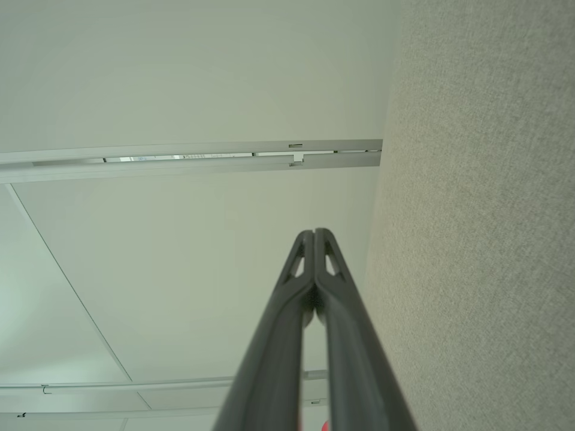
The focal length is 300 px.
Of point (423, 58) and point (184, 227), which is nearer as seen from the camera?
point (423, 58)

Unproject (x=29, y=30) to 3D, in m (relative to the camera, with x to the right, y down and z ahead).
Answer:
(-0.519, -0.373, 0.591)

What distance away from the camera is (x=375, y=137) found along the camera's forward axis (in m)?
0.745

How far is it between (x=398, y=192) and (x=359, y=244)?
56.3 cm

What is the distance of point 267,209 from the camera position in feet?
2.649

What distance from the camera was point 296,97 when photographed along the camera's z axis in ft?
2.253

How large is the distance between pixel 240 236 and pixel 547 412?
2.482 ft

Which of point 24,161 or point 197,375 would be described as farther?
point 197,375

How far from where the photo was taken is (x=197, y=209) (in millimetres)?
800

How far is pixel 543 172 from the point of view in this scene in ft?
0.469

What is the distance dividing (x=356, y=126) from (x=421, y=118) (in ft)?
1.552

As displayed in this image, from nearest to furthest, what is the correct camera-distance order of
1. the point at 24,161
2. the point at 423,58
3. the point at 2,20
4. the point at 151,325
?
the point at 423,58 → the point at 2,20 → the point at 24,161 → the point at 151,325

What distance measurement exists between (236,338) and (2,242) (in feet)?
2.441

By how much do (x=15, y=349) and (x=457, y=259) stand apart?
140.6 centimetres

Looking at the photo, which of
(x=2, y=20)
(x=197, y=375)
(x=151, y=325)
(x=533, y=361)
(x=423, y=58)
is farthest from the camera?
(x=197, y=375)

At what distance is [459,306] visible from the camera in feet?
0.725

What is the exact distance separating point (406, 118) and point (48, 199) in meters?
0.867

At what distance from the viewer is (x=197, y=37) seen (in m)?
0.613

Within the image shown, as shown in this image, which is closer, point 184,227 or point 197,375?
point 184,227

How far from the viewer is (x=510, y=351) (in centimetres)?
17.1

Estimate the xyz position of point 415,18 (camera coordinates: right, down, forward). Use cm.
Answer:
(13.2, -20.3, 29.1)

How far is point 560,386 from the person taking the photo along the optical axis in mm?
139

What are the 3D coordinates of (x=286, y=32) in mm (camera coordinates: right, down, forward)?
(-3, -386, 616)
